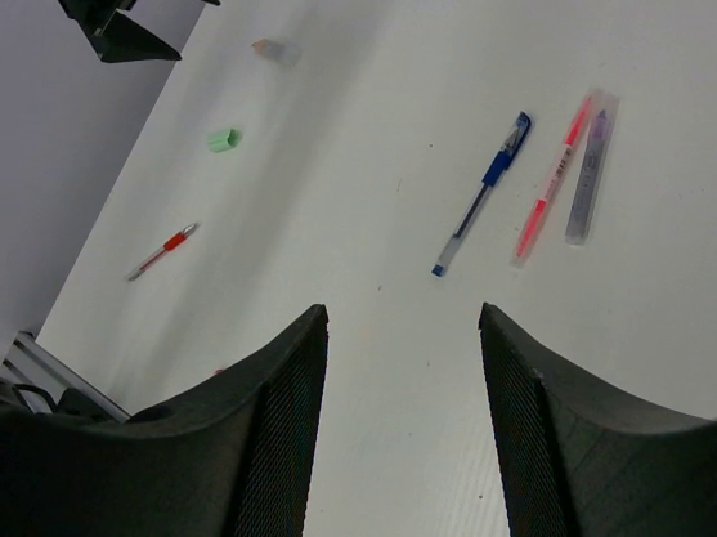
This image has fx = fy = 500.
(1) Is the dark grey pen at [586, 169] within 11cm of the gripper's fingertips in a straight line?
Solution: no
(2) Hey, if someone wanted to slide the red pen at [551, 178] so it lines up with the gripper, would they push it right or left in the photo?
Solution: left
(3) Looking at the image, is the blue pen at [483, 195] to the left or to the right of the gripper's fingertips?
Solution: right
